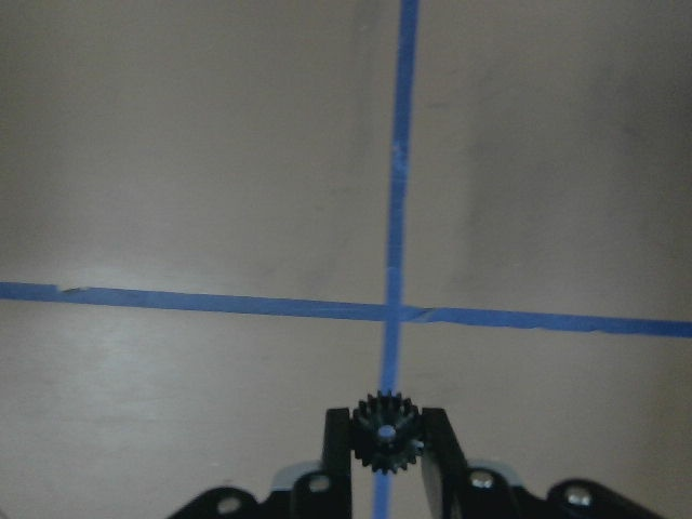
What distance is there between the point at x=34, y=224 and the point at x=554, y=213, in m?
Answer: 0.294m
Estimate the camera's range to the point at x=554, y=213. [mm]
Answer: 290mm
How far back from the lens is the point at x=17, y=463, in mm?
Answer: 297mm
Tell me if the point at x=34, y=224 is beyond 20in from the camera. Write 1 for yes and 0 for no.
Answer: 0
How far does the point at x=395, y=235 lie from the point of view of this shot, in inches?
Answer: 11.4in
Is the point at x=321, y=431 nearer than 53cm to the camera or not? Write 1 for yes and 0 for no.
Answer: 1
